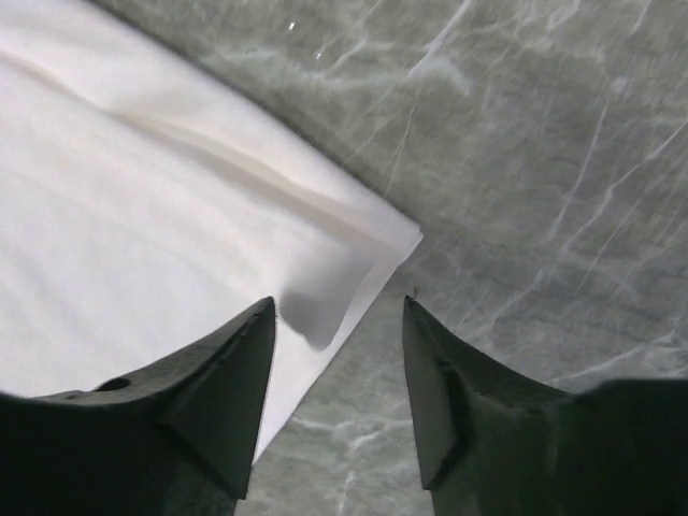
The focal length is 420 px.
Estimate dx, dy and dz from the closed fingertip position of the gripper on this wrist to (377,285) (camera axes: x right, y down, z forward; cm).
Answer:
(1.7, -0.5, 4.8)

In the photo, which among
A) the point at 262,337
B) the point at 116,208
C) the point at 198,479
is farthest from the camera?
the point at 116,208

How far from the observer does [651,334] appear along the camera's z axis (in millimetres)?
203

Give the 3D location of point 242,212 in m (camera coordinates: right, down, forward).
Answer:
(-0.047, -0.019, 0.182)

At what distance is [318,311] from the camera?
0.20 m

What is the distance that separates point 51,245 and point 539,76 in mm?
220

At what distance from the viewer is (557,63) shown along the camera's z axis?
0.500ft

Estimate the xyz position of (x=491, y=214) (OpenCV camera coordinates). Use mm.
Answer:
(59, -18, 179)

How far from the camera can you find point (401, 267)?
19.1cm

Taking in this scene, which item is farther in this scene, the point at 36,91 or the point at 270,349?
the point at 36,91

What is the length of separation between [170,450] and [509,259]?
159mm

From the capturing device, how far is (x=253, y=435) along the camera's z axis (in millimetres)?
119

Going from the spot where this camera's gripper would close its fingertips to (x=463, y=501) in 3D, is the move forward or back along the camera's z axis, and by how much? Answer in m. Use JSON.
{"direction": "back", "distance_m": 0.075}

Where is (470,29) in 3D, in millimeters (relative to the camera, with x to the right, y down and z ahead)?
(42, -80, 149)

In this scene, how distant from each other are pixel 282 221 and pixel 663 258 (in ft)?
0.55

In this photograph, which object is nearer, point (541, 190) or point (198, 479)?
point (198, 479)

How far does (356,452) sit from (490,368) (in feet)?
0.61

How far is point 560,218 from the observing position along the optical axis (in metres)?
0.18

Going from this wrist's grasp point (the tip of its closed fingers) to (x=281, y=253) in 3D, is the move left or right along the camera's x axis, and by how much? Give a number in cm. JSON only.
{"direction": "left", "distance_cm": 2.7}

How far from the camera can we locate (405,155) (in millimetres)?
169

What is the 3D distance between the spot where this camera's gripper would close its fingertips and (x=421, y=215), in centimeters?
5.9

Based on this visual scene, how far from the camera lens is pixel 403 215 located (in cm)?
18.0

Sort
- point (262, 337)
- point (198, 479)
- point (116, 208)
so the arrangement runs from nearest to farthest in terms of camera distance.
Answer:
1. point (198, 479)
2. point (262, 337)
3. point (116, 208)

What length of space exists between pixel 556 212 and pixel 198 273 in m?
0.16

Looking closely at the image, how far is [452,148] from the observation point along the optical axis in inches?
6.59

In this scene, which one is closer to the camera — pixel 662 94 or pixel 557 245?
pixel 662 94

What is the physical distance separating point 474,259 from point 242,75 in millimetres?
122
